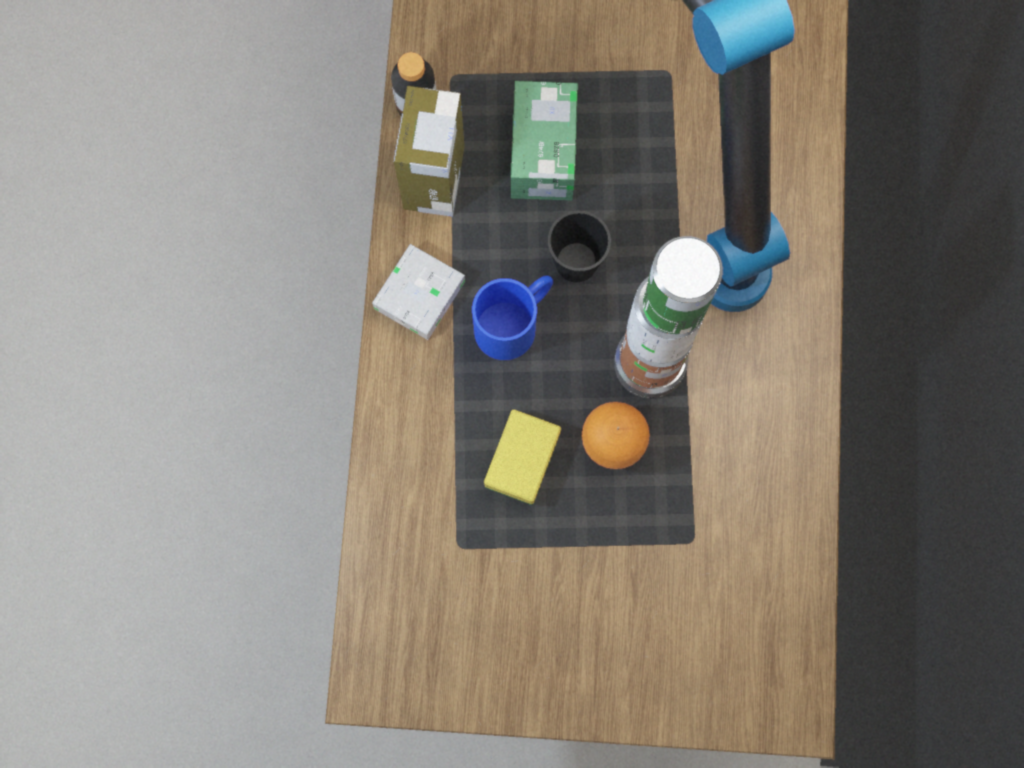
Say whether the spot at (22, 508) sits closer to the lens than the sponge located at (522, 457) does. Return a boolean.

False

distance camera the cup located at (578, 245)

Roughly 1.82m

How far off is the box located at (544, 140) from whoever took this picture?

Roughly 1.78m

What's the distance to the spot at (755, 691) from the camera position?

Roughly 1.70m

